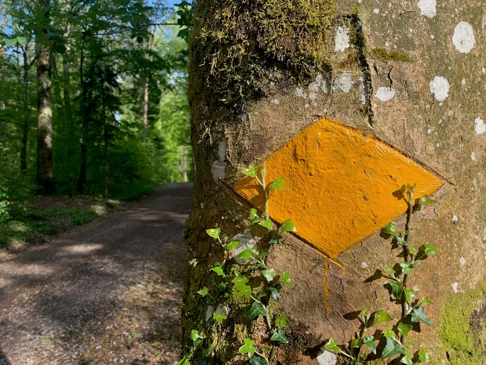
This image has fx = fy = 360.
Prompt: how wide the white lichen patch at (463, 37) is?
Response: About 21 millimeters across.

Prompt: Which object is bigger overall: the yellow painted marker at (338, 185) or the white lichen patch at (463, 37)?
Response: The yellow painted marker is the bigger object.

Prompt: I want to know how far the white lichen patch at (463, 37) is from the yellow painted marker at (338, 185).
Response: 193 millimeters

